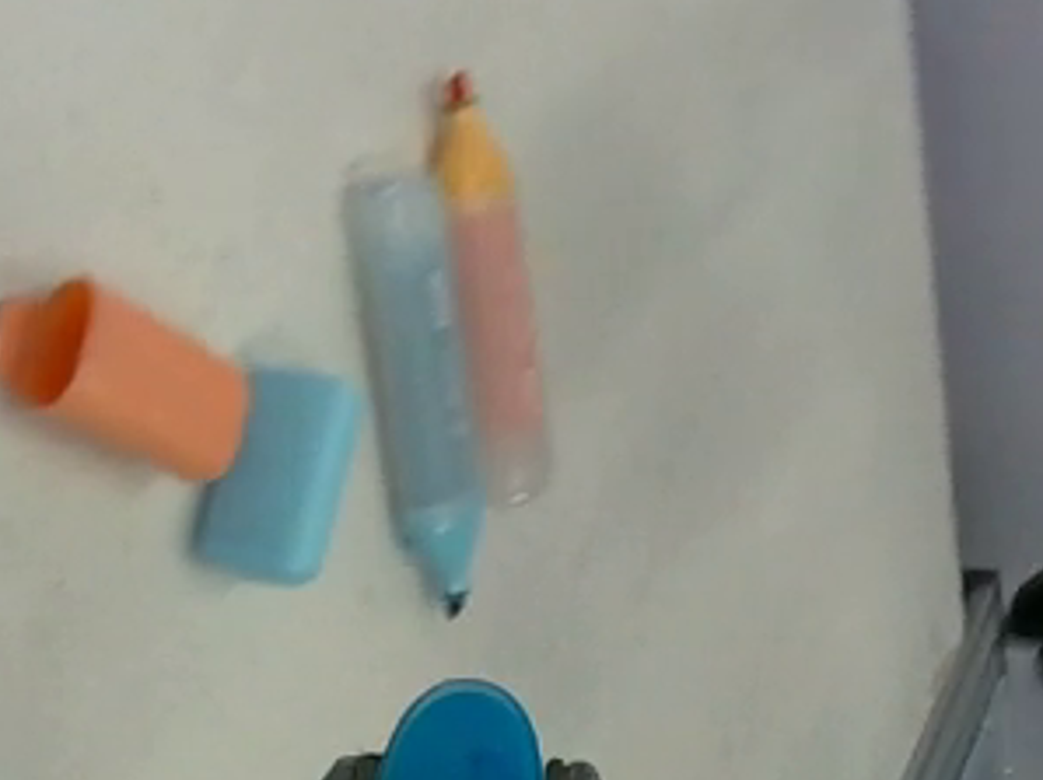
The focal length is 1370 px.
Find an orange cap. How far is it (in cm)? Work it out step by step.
Position in the image: (71, 351)
Endpoints: (88, 435), (146, 315)
Span in pixels = sqrt((146 - 88)**2 + (435 - 315)**2) = 133 px
True span ~ 2.2 cm
Depth = focal length * true span / span in pixels = 1370 * 2.2 / 133 = 22.7 cm
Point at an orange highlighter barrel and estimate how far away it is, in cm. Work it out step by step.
Position in the image: (467, 159)
Endpoints: (458, 74), (525, 499)
Span in pixels = sqrt((525 - 458)**2 + (499 - 74)**2) = 430 px
True span ~ 10.2 cm
Depth = focal length * true span / span in pixels = 1370 * 10.2 / 430 = 32.5 cm
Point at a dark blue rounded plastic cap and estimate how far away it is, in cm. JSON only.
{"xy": [460, 771], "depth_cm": 12.4}
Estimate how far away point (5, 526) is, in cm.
22.5
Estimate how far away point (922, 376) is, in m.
0.687
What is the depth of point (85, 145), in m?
0.233
